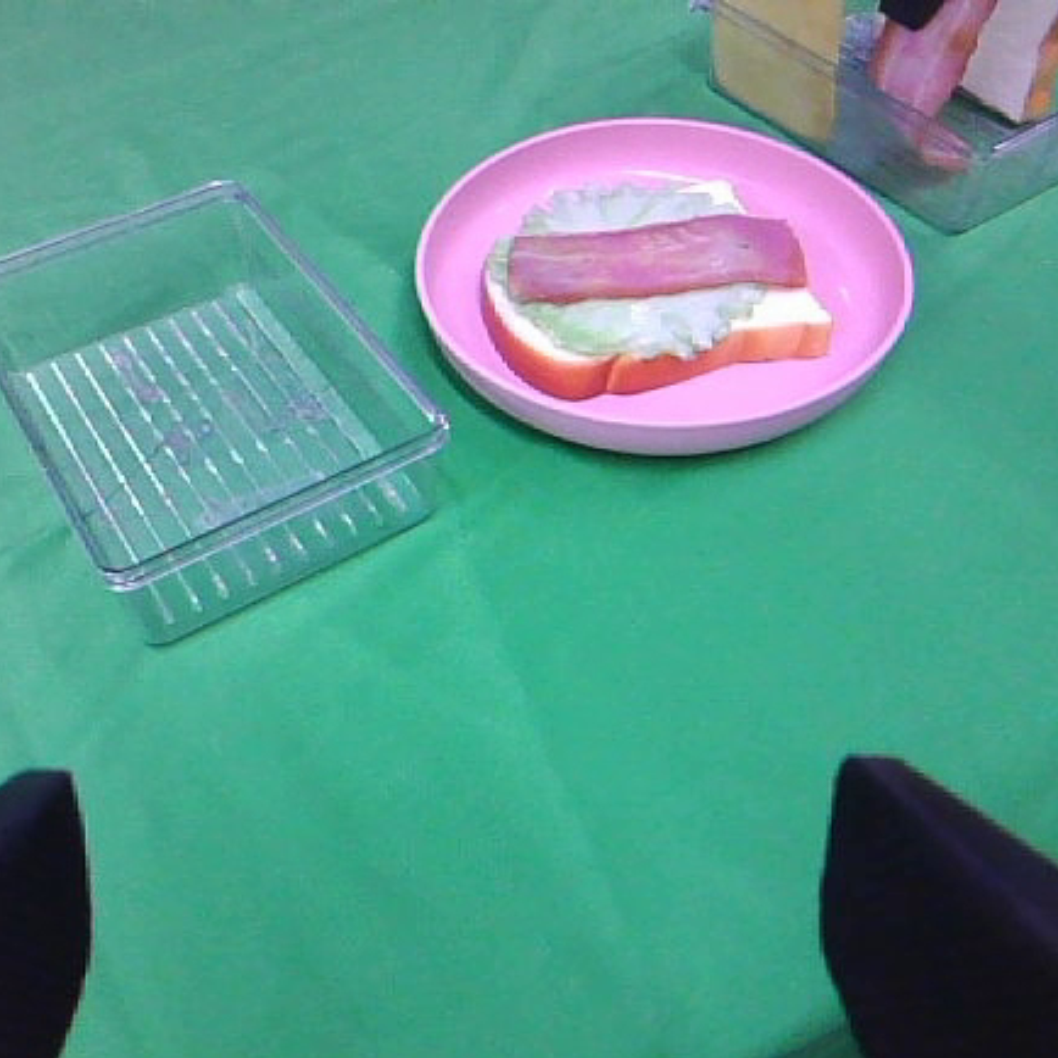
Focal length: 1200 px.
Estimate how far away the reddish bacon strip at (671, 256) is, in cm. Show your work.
Real size: about 12.6 cm
Edges: (509, 269), (801, 247)
Size in the image = sqrt((801 - 509)^2 + (269 - 247)^2) = 293 px
Distance = focal length * real size / size in the image = 1200 * 12.6 / 293 = 51.6 cm
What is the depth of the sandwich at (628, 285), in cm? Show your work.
Real size: about 14.0 cm
Edges: (483, 315), (801, 251)
Size in the image = sqrt((801 - 483)^2 + (315 - 251)^2) = 324 px
Distance = focal length * real size / size in the image = 1200 * 14.0 / 324 = 51.9 cm
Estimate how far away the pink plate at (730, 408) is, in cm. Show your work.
Real size: about 20.7 cm
Edges: (418, 286), (912, 286)
Size in the image = 912 - 418 = 494 px
Distance = focal length * real size / size in the image = 1200 * 20.7 / 494 = 50.3 cm
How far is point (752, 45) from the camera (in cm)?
61.7
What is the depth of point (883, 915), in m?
0.11
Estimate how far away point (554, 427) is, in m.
0.48
